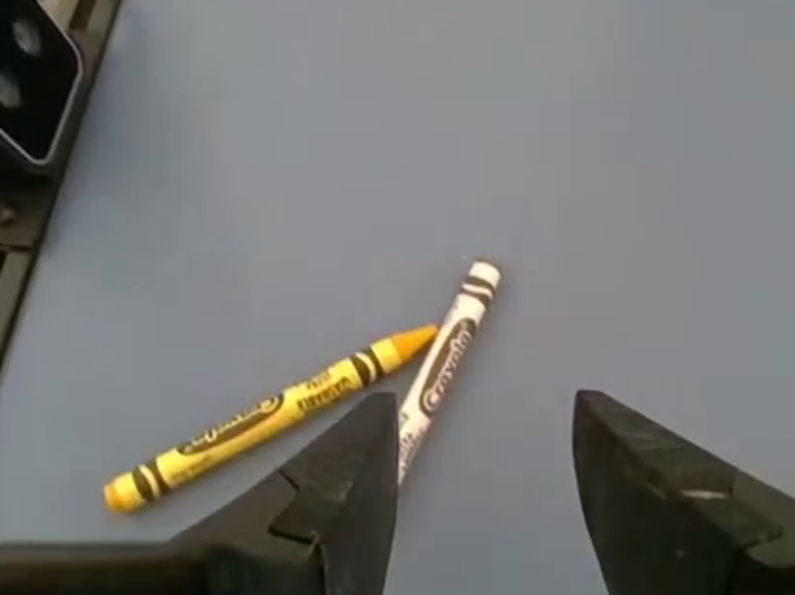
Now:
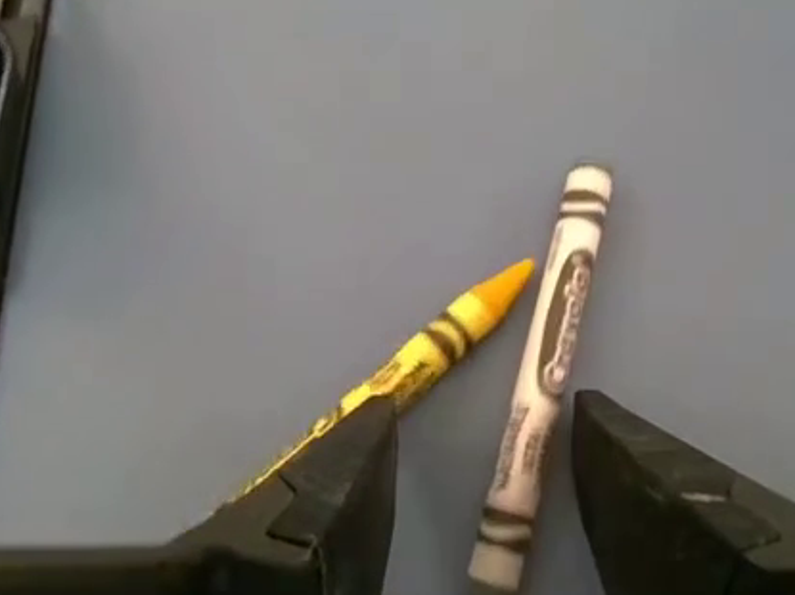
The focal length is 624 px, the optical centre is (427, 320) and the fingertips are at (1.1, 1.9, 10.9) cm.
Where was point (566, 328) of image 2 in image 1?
[446, 368]
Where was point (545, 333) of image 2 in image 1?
[430, 370]
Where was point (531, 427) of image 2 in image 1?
[407, 430]
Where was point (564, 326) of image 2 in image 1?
[445, 366]
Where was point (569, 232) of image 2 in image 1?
[463, 304]
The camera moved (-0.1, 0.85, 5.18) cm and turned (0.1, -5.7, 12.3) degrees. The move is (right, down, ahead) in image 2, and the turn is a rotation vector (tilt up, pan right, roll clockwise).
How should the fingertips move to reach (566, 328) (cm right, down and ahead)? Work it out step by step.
In image 1: (446, 368)
Lens distortion: small
With the camera's turn undone = (446, 368) rotated by (-0.1, 5.7, -12.3) degrees = (518, 358)
Parallax in x = 518 − 566 = -48 px
Pixels from centre = 518 − 427 = 91 px
Depth = (focal length × move right − pixels from centre × move ahead) / parallax = (624 × (-0.1) − 91 × 5.18) / (-48) = (-62.4 − 471.38) / (-48) = -533.78 / (-48) = 11.1 cm
Right of the camera = (x − centre x) × depth / focal length = (566 − 427) × 11.1 / 624 = 2.5 cm
Down from the camera = (y − centre y) × depth / focal length = (328 − 320) × 11.1 / 624 = 0.1 cm
Offset = (right, down, depth) − fingertips = (2.5, 0.1, 11.1) − (1.1, 1.9, 10.9) = (1.4, -1.8, 0.2) cm
Between the fingers? maybe
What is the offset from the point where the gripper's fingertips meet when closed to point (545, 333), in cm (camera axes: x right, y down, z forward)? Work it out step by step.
In image 1: (430, 370)
Lens distortion: small
With the camera's turn undone = (430, 370) rotated by (-0.1, 5.7, -12.3) degrees = (503, 363)
Parallax in x = 503 − 545 = -42 px
Pixels from centre = 503 − 427 = 76 px
Depth = (focal length × move right − pixels from centre × move ahead) / parallax = (624 × (-0.1) − 76 × 5.18) / (-42) = (-62.4 − 393.68) / (-42) = -456.08 / (-42) = 10.9 cm
Right of the camera = (x − centre x) × depth / focal length = (545 − 427) × 10.9 / 624 = 2.1 cm
Down from the camera = (y − centre y) × depth / focal length = (333 − 320) × 10.9 / 624 = 0.2 cm
Offset = (right, down, depth) − fingertips = (2.1, 0.2, 10.9) − (1.1, 1.9, 10.9) = (1.0, -1.7, 0.0) cm
Between the fingers? maybe
